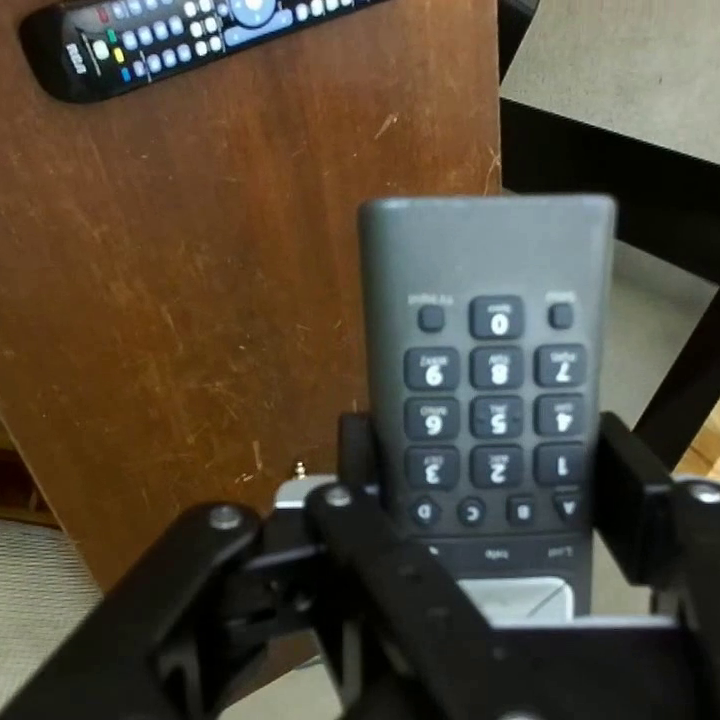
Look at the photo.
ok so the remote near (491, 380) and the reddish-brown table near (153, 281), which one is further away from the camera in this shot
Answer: the reddish-brown table
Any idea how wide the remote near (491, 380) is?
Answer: 4.5 centimeters
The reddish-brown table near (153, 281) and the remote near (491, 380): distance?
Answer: 35.2 centimeters
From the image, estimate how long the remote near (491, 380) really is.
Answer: 8.0 centimeters
